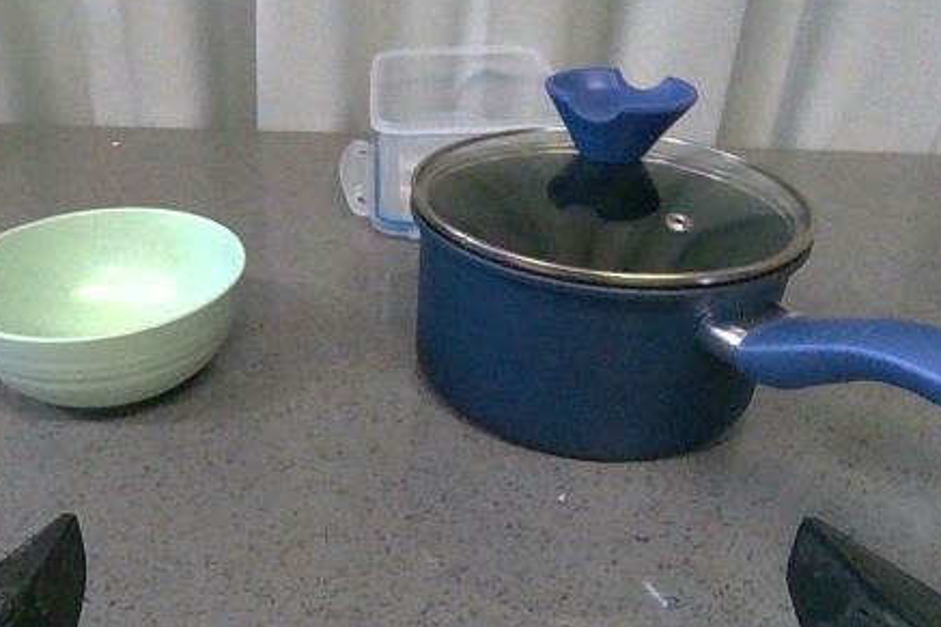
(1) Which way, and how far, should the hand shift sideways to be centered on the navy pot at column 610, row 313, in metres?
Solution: 0.088 meters to the right
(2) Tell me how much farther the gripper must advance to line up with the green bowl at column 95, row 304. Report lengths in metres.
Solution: around 0.322 meters
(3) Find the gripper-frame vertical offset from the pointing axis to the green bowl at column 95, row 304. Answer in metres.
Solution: 0.136 meters down
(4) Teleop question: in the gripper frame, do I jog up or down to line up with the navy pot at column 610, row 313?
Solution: down
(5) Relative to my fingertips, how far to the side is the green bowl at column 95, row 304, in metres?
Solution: 0.142 meters to the left
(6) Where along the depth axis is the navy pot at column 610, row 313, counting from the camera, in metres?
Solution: around 0.318 meters
